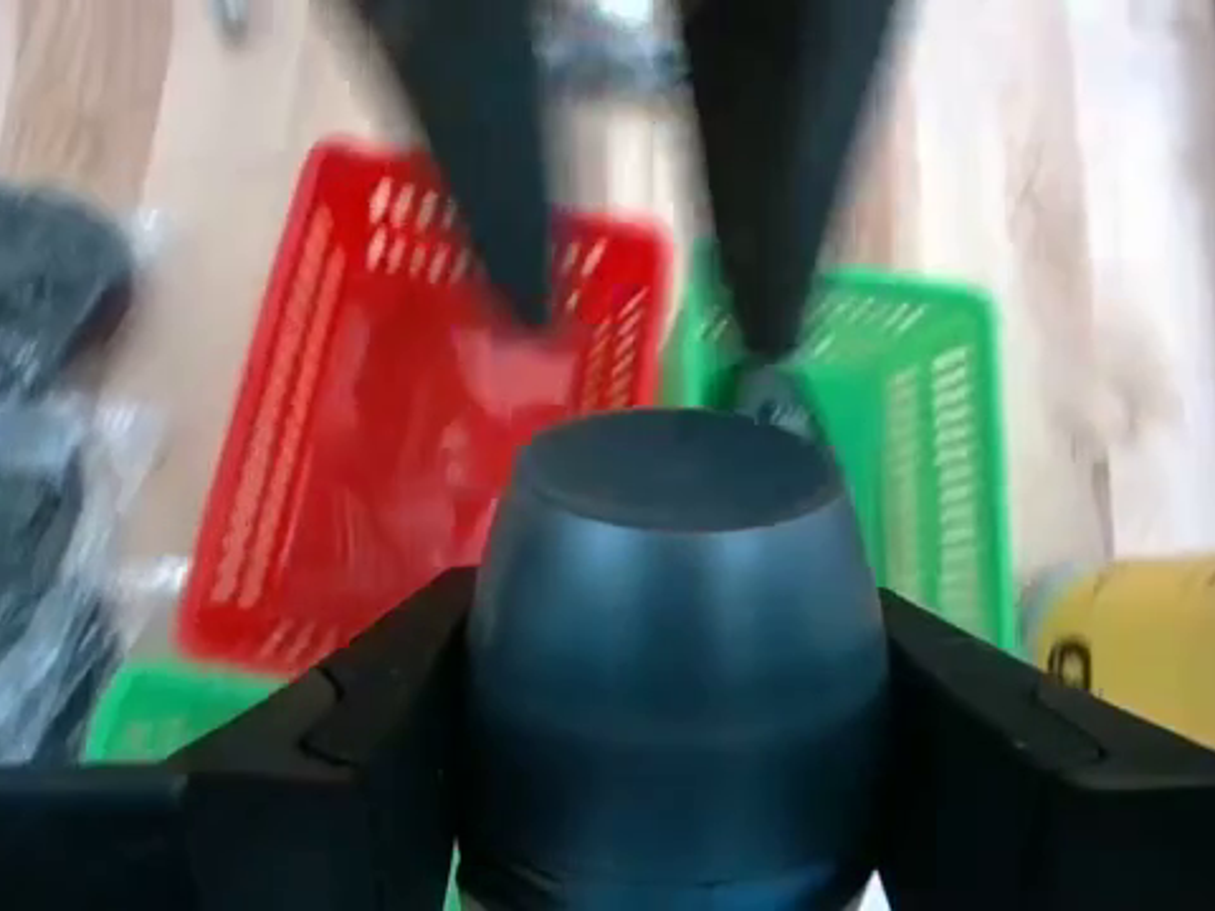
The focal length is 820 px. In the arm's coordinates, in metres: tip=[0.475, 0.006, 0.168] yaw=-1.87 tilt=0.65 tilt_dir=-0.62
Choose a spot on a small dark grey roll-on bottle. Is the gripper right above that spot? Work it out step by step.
Small dark grey roll-on bottle: at (677, 679)
Where the gripper would land: (651, 597)
Gap right in the picture: about -0.010 m, ignoring height (the point only appears right of the landing spot because of the viewpoint)
Gap up in the picture: about -0.011 m
Picture right, in the arm's axes = (cos(yaw), sin(yaw)) = (cos(-1.87), sin(-1.87)) = (-0.295, -0.956)
Picture up, in the arm's axes = (-sin(yaw), cos(yaw)) = (0.956, -0.295)
Move = gap right * picture right + gap up * picture up = -0.010 * (-0.295, -0.956) + (-0.011) * (0.956, -0.295) = (-0.008, 0.013) m
Goal = tip + move = (0.475, 0.006) + (-0.008, 0.013) = (0.467, 0.019) m
Length of the move = sqrt((-0.008)^2 + 0.013^2) = 0.015 m
Lined up (within 0.02 m)? 0.015 < 0.02, so yes
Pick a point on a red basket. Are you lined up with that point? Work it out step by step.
Red basket: at (401, 390)
Where the gripper would land: (651, 597)
Gap right in the picture: about -0.032 m
Gap up in the picture: about 0.085 m
Picture right, in the arm's axes = (cos(yaw), sin(yaw)) = (cos(-1.87), sin(-1.87)) = (-0.295, -0.956)
Picture up, in the arm's axes = (-sin(yaw), cos(yaw)) = (0.956, -0.295)
Move = gap right * picture right + gap up * picture up = -0.032 * (-0.295, -0.956) + 0.085 * (0.956, -0.295) = (0.091, 0.006) m
Goal = tip + move = (0.475, 0.006) + (0.091, 0.006) = (0.566, 0.012) m
Length of the move = sqrt(0.091^2 + 0.006^2) = 0.091 m
Lined up (within 0.02 m)? 0.091 >= 0.02, so no
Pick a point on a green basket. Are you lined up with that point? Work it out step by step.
Green basket: at (902, 337)
Where the gripper would land: (651, 597)
Gap right in the picture: about 0.146 m
Gap up in the picture: about 0.109 m
Picture right, in the arm's axes = (cos(yaw), sin(yaw)) = (cos(-1.87), sin(-1.87)) = (-0.295, -0.956)
Picture up, in the arm's axes = (-sin(yaw), cos(yaw)) = (0.956, -0.295)
Move = gap right * picture right + gap up * picture up = 0.146 * (-0.295, -0.956) + 0.109 * (0.956, -0.295) = (0.061, -0.172) m
Goal = tip + move = (0.475, 0.006) + (0.061, -0.172) = (0.536, -0.166) m
Length of the move = sqrt(0.061^2 + (-0.172)^2) = 0.182 m
Lined up (within 0.02 m)? 0.182 >= 0.02, so no
